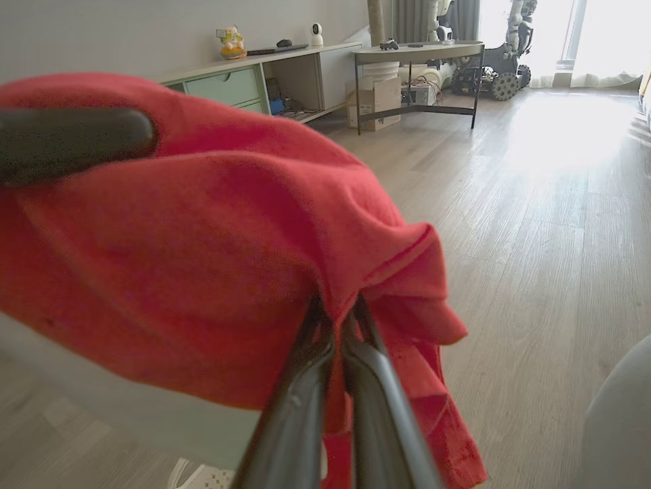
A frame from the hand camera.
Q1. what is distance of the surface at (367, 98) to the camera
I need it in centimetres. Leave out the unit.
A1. 207.5

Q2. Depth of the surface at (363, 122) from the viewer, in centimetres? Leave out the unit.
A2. 218.1

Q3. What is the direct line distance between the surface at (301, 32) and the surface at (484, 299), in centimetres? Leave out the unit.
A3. 215.3

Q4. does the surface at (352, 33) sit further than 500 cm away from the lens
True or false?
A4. false

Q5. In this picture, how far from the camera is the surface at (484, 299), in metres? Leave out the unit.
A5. 0.794

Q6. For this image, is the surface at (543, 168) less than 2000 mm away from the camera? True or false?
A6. true

